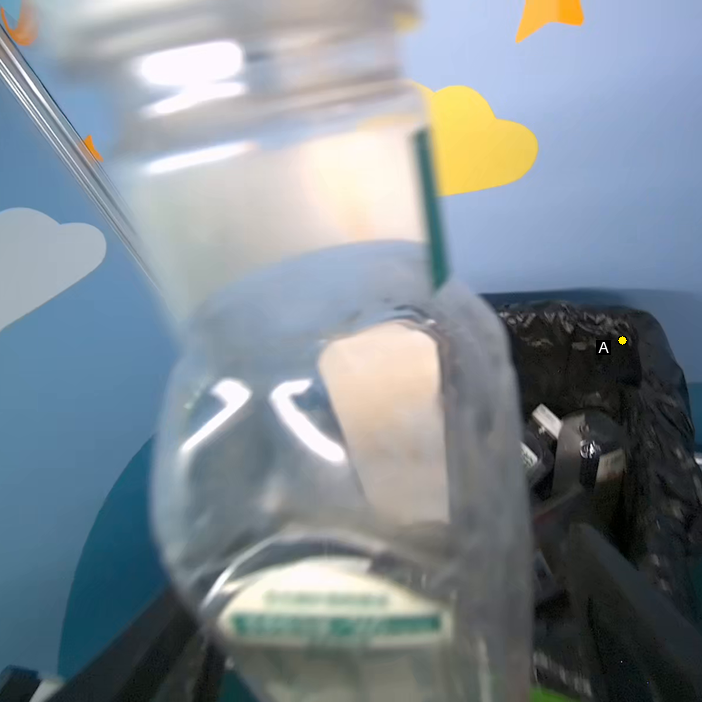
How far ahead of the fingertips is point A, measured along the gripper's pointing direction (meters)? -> 0.276
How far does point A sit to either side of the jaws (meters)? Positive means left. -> -0.227
